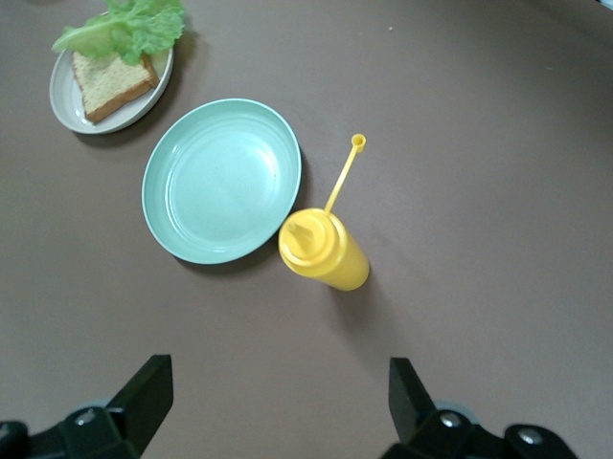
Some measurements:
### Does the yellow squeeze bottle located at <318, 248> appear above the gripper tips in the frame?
Yes.

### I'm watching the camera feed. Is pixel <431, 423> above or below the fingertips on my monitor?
In the shot, pixel <431, 423> is below the fingertips.

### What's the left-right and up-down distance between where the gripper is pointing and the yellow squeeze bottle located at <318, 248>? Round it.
Move the gripper 0.02 m right and 0.04 m up.

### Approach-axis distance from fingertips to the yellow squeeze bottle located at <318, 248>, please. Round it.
About 0.08 m.

